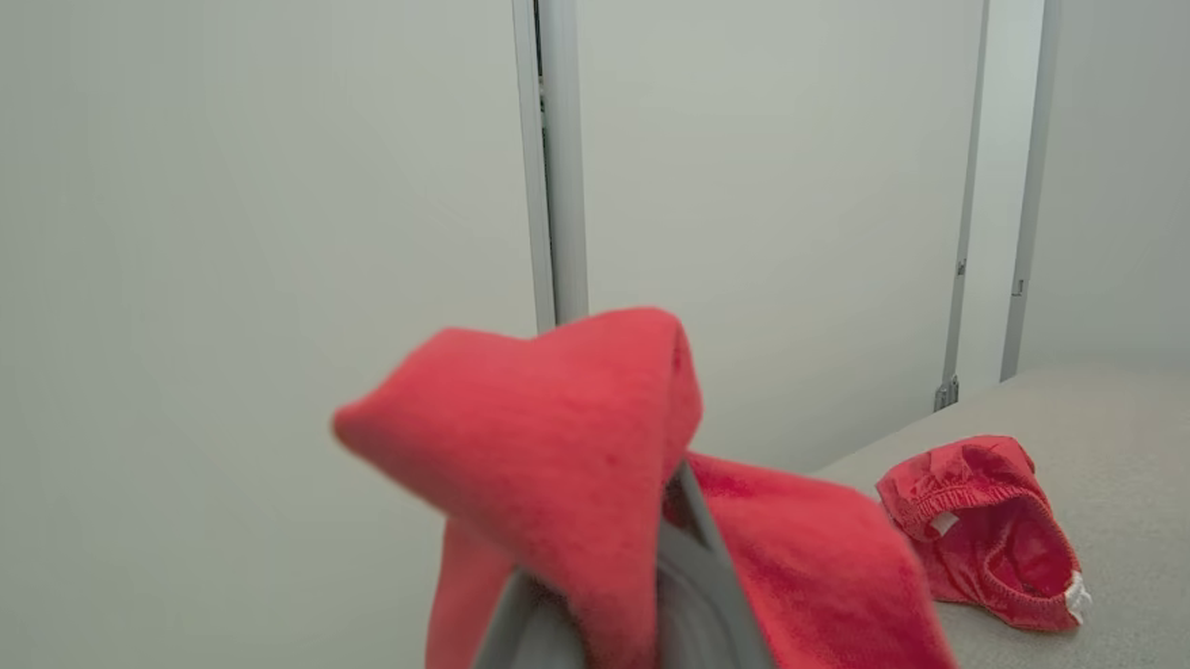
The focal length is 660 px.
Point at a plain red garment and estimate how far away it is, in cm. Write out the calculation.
Pixel: (967, 504)
Opposite edges: (941, 447), (1025, 628)
Apparent size = √((1025 - 941)² + (628 - 447)²) = 200 px
True size ≈ 13.4 cm
Distance from the camera = focal length × true size / apparent size = 660 × 13.4 / 200 = 44.2 cm
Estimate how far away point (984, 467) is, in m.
0.463
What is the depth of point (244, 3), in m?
0.495
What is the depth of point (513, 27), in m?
0.648
